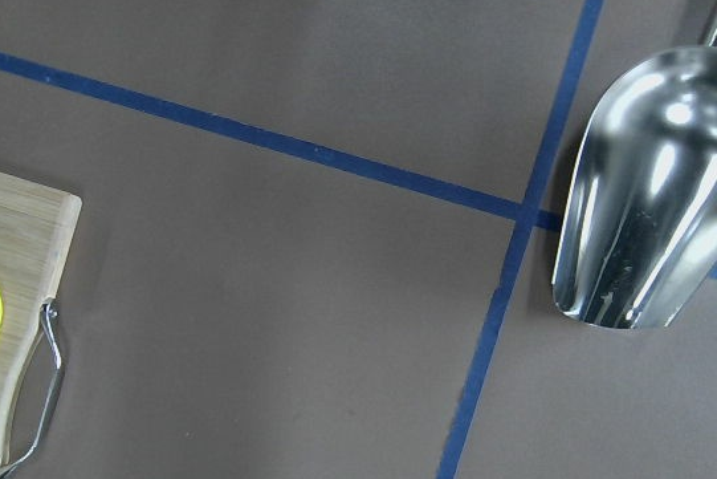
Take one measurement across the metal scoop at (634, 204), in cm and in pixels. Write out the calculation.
Actual size ~ 14.1 cm
Edges: (634, 67), (634, 327)
Apparent size = 327 - 67 = 260 px
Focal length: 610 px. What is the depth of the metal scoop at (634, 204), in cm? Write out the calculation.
Depth = focal length * actual size / apparent size = 610 * 14.1 / 260 = 33.1 cm
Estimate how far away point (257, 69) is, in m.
0.356
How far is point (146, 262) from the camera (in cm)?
36.3
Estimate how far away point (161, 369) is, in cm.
36.5
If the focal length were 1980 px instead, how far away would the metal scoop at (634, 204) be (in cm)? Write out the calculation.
Depth = focal length * actual size / apparent size = 1980 * 14.1 / 260 = 107.4 cm
